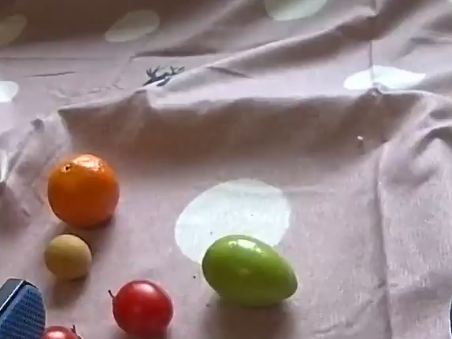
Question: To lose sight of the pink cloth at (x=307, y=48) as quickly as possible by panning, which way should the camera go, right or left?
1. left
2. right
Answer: 1

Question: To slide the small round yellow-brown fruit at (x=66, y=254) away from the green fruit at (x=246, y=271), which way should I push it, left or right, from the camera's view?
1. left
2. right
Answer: 1

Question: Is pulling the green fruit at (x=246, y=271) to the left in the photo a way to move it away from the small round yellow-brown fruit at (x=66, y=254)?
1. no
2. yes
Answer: 1

